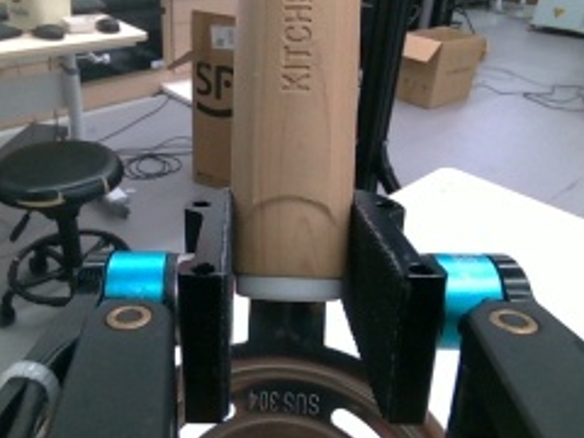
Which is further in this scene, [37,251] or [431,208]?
[37,251]

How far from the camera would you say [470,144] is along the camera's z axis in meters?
2.72

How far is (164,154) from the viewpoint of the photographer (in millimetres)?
2314

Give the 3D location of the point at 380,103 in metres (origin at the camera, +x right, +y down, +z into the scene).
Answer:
(0.259, -0.344, 1.600)

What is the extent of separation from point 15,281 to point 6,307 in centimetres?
7.6

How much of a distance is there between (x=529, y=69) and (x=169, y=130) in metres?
2.73

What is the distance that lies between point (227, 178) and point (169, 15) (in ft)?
4.21

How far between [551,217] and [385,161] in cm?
96.0

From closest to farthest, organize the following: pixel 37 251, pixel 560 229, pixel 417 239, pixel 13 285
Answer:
pixel 417 239 → pixel 560 229 → pixel 13 285 → pixel 37 251

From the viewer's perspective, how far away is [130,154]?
2283 millimetres

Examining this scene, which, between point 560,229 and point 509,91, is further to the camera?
point 509,91

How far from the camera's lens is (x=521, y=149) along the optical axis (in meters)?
2.71

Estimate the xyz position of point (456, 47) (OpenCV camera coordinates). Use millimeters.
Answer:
(908, -961, 3035)

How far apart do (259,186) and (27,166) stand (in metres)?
1.29

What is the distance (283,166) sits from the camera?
3.53 inches

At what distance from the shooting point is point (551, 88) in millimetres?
3558

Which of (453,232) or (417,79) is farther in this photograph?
(417,79)

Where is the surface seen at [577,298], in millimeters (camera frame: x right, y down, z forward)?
(321, 89, 632)

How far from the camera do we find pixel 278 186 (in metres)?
0.09

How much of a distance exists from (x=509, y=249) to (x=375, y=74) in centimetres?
95.8

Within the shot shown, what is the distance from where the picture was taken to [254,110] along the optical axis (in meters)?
0.09

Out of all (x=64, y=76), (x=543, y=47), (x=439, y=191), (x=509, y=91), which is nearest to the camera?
(x=439, y=191)

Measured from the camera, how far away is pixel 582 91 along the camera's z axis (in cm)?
354.3
